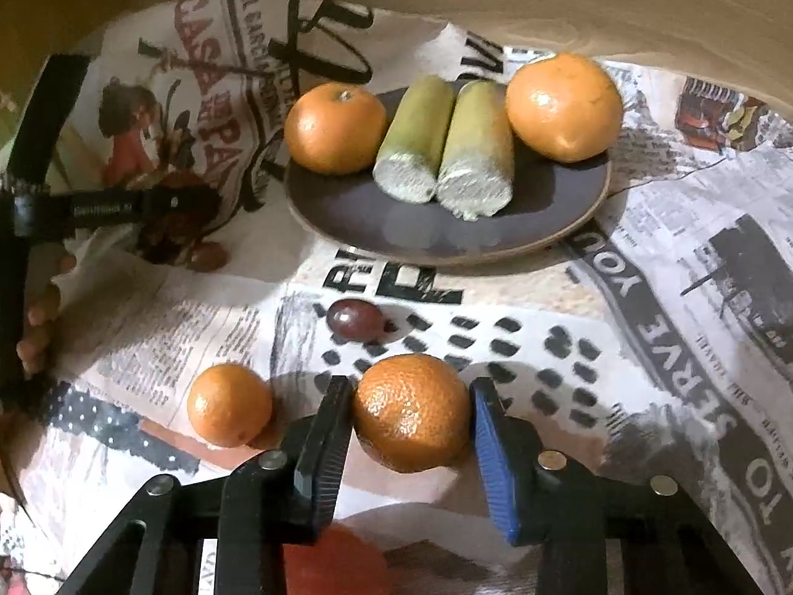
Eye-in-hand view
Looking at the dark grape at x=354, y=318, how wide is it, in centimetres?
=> 1.8 centimetres, roughly.
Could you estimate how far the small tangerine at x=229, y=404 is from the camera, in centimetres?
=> Its depth is about 12.2 centimetres.
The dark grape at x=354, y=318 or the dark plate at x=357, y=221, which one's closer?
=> I'd say the dark grape.
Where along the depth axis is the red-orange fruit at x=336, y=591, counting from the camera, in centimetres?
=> The depth is 7.3 centimetres.
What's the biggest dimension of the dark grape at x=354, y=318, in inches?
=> I'd say 1.0 inches.
